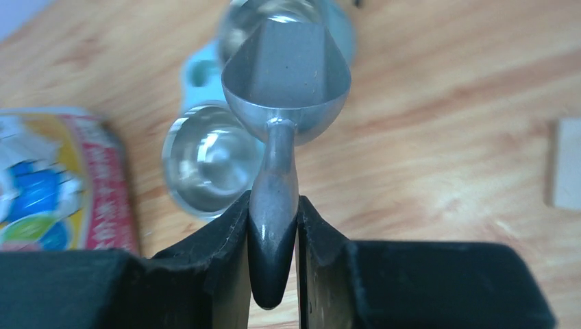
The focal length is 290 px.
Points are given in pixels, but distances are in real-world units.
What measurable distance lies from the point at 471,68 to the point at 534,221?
15.2 centimetres

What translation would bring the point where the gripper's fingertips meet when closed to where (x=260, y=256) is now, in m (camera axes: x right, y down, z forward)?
(-0.004, 0.015, -0.044)

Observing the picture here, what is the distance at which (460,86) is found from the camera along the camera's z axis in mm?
288

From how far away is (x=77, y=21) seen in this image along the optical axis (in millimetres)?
538

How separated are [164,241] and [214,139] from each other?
0.17 metres

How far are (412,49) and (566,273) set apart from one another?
24.5 centimetres

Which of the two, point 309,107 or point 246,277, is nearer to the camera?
point 246,277

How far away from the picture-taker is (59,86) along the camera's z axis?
542mm

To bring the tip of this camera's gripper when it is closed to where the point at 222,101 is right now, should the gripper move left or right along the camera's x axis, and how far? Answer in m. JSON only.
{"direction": "left", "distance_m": 0.067}

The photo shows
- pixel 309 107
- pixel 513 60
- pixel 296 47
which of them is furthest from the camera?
pixel 513 60

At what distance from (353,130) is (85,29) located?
52.5 cm

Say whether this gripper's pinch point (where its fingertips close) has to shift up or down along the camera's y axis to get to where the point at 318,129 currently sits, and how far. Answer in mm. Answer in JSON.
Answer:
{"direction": "up", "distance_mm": 37}

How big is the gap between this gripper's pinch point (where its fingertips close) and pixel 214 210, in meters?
0.20

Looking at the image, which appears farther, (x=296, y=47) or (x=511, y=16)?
(x=511, y=16)

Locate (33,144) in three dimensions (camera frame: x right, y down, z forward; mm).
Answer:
(-278, -20, 318)

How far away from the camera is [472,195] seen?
276 mm

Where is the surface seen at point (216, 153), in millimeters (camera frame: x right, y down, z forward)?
(-92, -12, 378)

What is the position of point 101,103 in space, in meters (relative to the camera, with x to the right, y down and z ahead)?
(-0.314, -0.101, 0.493)

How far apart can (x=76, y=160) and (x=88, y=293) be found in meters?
0.40

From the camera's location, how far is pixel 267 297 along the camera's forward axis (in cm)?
10.6

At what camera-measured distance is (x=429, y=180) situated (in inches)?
11.48

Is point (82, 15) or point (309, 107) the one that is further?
point (82, 15)

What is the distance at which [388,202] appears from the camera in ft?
1.00

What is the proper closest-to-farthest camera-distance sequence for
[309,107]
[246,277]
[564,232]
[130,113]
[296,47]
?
[246,277]
[309,107]
[296,47]
[564,232]
[130,113]

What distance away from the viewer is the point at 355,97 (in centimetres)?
32.7

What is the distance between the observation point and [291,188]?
11.8 cm

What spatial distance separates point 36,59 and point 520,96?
2.592 feet
